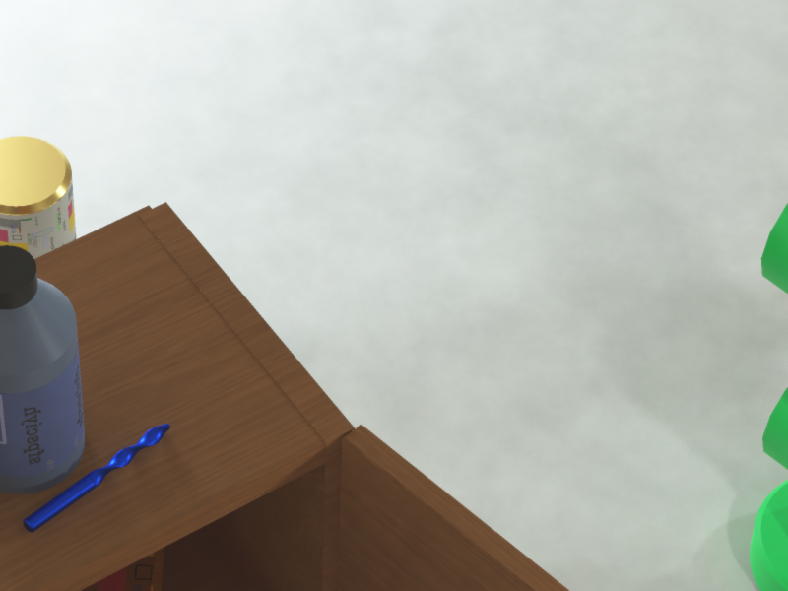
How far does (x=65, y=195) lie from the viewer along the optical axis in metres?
2.220

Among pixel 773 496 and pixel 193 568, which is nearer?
pixel 193 568

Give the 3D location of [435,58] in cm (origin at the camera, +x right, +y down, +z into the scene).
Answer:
(3.2, -18.3, 246.0)

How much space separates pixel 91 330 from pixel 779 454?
1.812 ft

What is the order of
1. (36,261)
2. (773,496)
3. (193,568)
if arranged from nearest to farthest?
(36,261), (193,568), (773,496)

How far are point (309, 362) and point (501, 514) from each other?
18.7cm

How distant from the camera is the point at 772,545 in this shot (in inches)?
83.83

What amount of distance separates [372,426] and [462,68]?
0.356m

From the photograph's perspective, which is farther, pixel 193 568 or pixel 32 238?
pixel 32 238

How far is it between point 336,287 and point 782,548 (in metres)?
0.392

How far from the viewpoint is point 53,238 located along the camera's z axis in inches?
88.07

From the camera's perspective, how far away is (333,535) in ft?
5.644

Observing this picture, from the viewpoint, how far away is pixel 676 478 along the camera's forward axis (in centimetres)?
220.7

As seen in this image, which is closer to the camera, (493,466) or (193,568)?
(193,568)

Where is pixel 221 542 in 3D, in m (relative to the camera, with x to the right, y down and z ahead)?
(-0.101, 0.145, 1.869)

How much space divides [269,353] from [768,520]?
22.34 inches

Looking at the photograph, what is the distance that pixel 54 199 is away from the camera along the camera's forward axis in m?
2.212

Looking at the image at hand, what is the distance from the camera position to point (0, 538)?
1.607m

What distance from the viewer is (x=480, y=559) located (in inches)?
63.71

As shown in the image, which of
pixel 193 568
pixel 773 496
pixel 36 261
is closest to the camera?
pixel 36 261

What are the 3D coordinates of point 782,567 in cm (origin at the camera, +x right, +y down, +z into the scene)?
(25.8, 18.1, 211.8)

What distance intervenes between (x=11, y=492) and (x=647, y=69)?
3.158 ft

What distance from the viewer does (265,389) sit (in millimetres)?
1673
